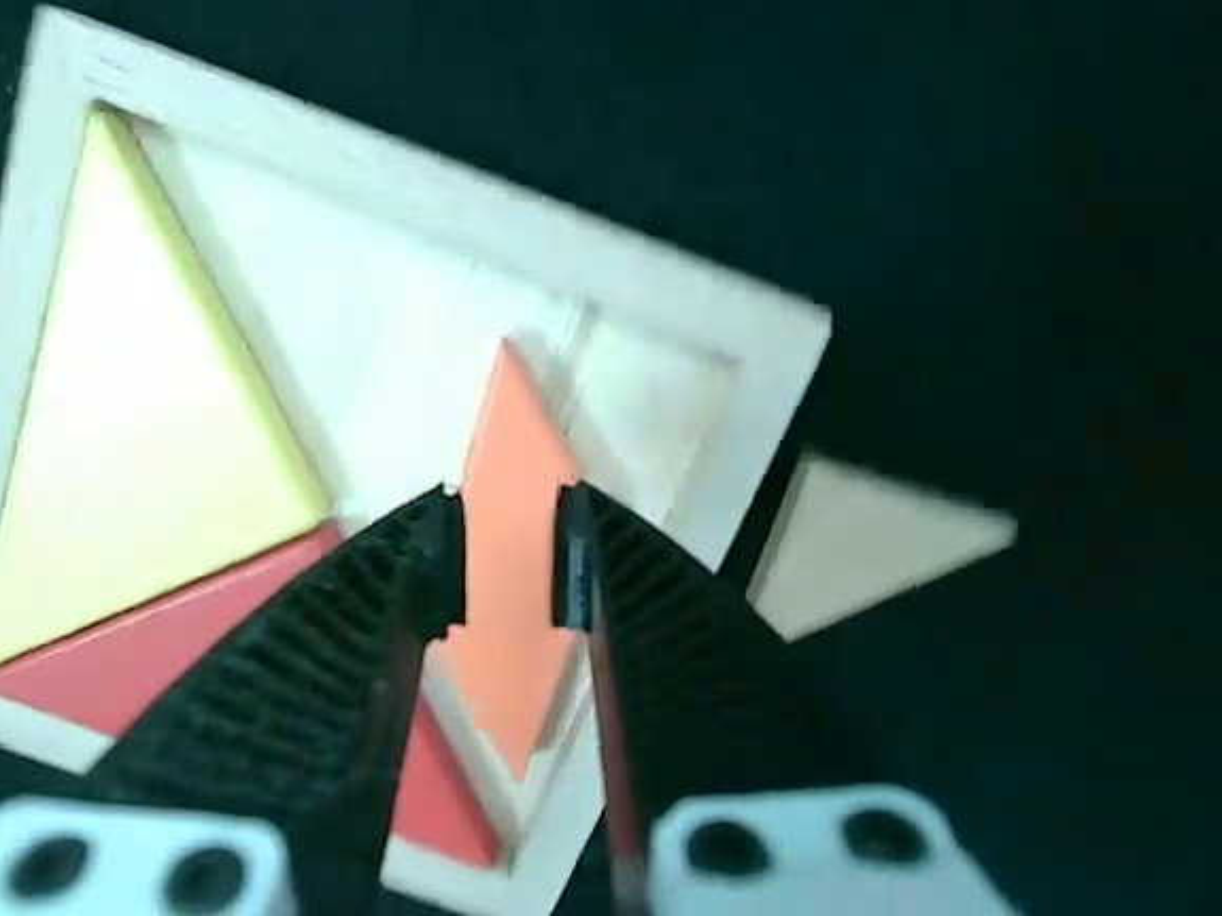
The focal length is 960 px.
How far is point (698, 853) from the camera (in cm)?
7.4
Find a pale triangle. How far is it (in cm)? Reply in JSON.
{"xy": [880, 536], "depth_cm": 14.8}
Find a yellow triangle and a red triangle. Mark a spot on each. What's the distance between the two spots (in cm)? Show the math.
Yellow triangle: pixel (141, 409), depth: about 15.1 cm
Red triangle: pixel (141, 664), depth: about 15.9 cm
Offset in the image plane: about 4.2 cm
Depth offset = 15.9 - 15.1 = 0.8 cm
Distance = sqrt(offset in the image plane^2 + depth offset^2) = sqrt(4.2^2 + 0.8^2) = 4.3 cm
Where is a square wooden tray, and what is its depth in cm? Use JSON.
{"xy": [43, 69], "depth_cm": 13.6}
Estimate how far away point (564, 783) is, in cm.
16.3
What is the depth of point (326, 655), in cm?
9.6
